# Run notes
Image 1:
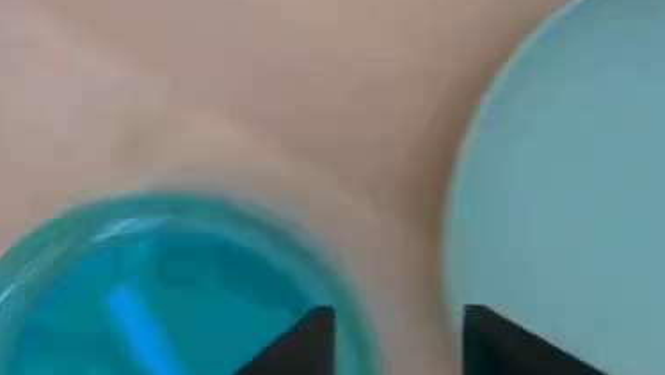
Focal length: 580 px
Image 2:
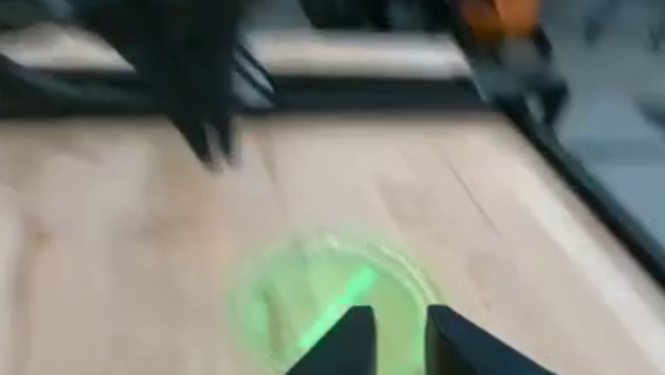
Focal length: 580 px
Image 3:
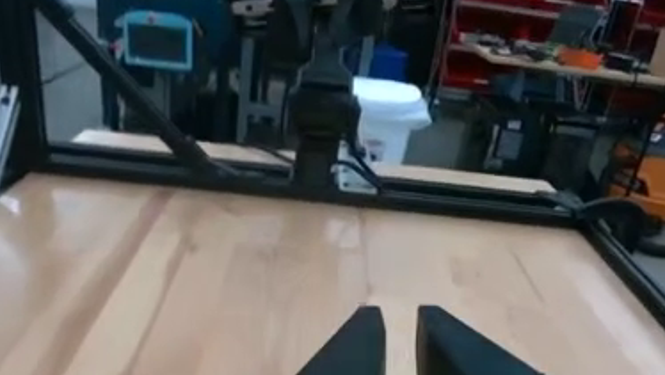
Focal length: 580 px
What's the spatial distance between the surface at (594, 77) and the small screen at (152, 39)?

201.5cm.

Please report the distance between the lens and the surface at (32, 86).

67.6cm.

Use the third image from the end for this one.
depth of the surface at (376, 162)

22.7cm.

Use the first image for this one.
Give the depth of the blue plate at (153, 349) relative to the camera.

21.6cm.

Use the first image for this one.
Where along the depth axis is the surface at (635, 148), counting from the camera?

24.2cm.

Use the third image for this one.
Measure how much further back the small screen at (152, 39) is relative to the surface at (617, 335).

183.2cm.

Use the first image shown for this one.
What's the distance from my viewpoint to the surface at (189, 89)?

21.6cm.

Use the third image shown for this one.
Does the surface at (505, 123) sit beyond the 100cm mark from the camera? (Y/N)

Y.

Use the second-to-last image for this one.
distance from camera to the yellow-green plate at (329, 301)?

40.6cm.

